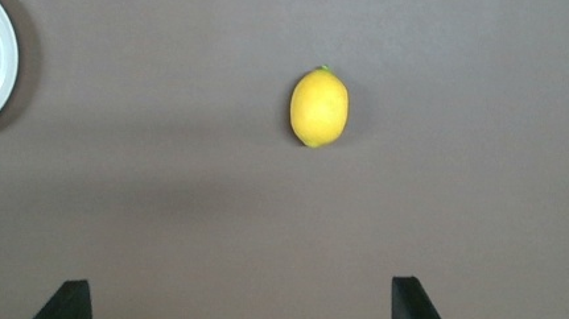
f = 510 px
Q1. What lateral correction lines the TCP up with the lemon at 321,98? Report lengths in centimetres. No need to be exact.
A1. 6 cm to the right

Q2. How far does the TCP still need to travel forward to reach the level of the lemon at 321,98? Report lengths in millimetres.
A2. roughly 394 mm

